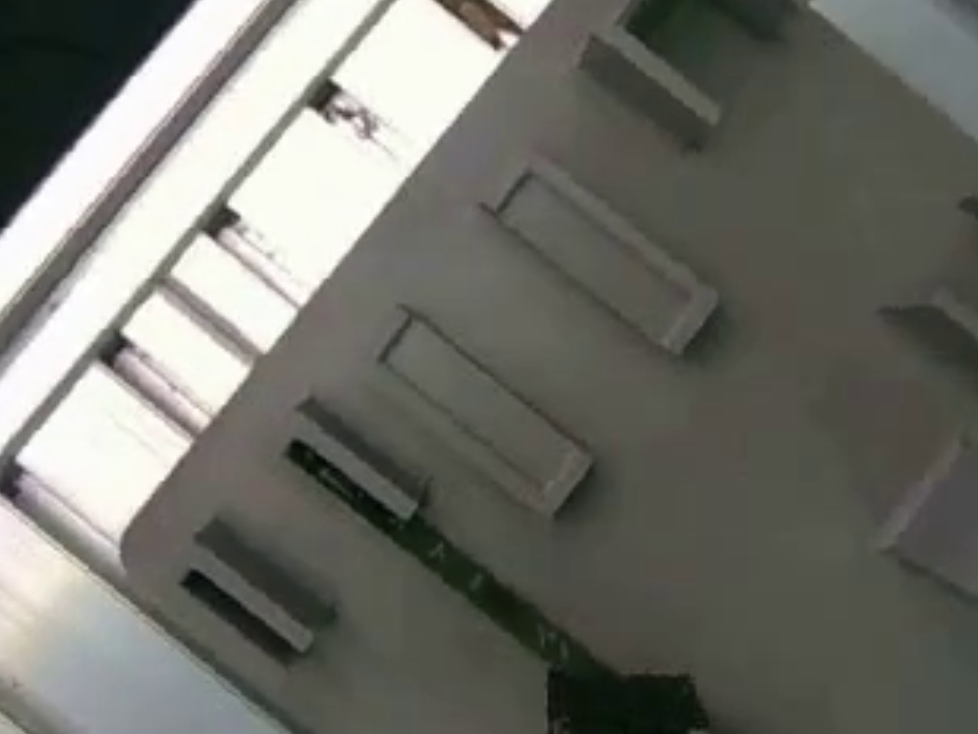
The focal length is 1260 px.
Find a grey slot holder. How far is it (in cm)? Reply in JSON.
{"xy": [539, 210], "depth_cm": 29.1}
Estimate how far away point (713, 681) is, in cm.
29.7
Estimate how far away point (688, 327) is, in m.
0.288
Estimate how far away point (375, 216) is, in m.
0.306
